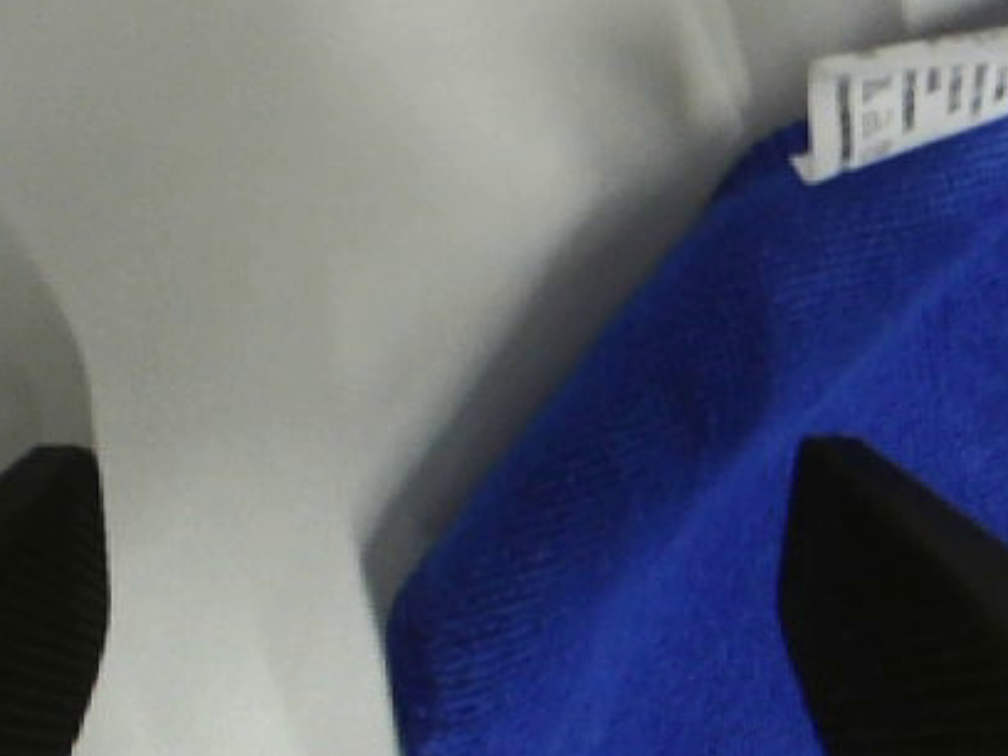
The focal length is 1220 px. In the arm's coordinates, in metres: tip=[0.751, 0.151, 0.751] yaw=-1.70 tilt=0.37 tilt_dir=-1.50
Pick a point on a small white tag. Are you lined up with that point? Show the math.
Small white tag: pixel (883, 102)
Spot straight below the gripper: (365, 426)
Offset right in the image ~ 0.049 m
Offset up in the image ~ 0.041 m
Image right, in the arm's axes = (cos(yaw), sin(yaw)) = (cos(-1.70), sin(-1.70)) = (-0.129, -0.992)
Image up, in the arm's axes = (-sin(yaw), cos(yaw)) = (0.992, -0.129)
Move = offset right * image right + offset up * image up = 0.049 * (-0.129, -0.992) + 0.041 * (0.992, -0.129) = (0.034, -0.054) m
Target = tip + move = (0.751, 0.151) + (0.034, -0.054) = (0.785, 0.097) m
Distance to move = sqrt(0.034**2 + (-0.054)**2) = 0.064 m
Lined up (within 0.02 m)? 0.064 >= 0.02, so no
